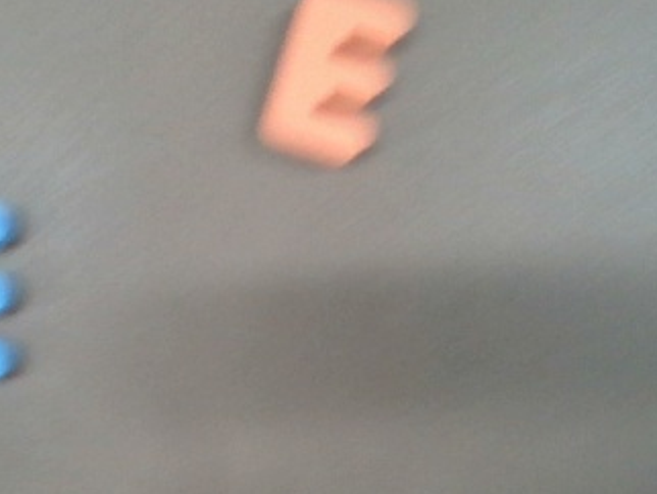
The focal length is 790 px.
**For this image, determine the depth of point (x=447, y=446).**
About 16.7 centimetres

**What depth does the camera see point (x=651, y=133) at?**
About 17.4 centimetres

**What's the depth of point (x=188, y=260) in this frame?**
About 16.1 centimetres

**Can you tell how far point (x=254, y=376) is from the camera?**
About 16.2 centimetres

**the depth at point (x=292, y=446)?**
About 16.3 centimetres

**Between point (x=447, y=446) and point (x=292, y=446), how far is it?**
About 3.2 centimetres

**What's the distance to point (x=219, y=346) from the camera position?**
About 16.2 centimetres

